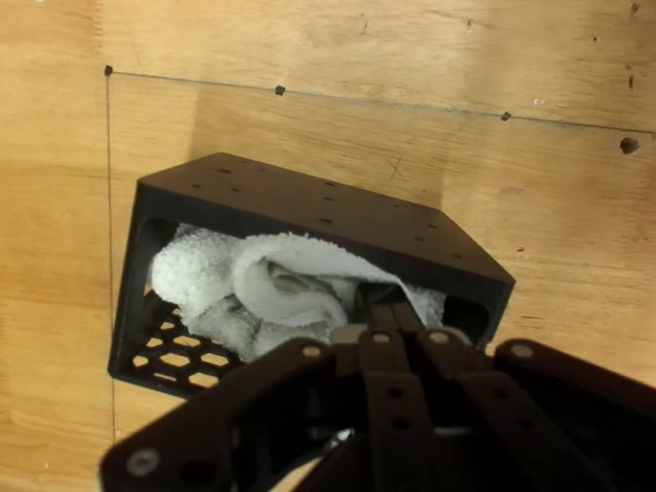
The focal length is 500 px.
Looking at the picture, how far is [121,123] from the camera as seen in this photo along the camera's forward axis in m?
0.293

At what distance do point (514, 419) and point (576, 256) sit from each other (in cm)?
24.4

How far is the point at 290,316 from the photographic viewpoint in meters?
0.178

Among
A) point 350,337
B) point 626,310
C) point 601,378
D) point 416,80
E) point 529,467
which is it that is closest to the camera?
point 529,467

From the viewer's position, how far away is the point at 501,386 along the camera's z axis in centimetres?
10.3

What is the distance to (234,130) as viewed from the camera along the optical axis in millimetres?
293

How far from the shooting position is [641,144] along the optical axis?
0.291 metres

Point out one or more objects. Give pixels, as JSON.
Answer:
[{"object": "black box", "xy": [295, 201]}, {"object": "white terry towel", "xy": [197, 270]}]

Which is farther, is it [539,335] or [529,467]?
[539,335]

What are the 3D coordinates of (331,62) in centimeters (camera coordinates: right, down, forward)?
(0.1, -10.3, 28.3)

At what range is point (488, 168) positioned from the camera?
296 millimetres

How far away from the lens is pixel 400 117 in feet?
0.949

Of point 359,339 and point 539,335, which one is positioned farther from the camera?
point 539,335

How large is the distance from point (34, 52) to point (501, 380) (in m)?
0.308

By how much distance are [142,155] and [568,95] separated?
0.805 ft

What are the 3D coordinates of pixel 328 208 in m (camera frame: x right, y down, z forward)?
(0.000, -0.016, 0.215)

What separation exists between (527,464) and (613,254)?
26.6 cm

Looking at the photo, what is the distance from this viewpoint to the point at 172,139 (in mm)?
295
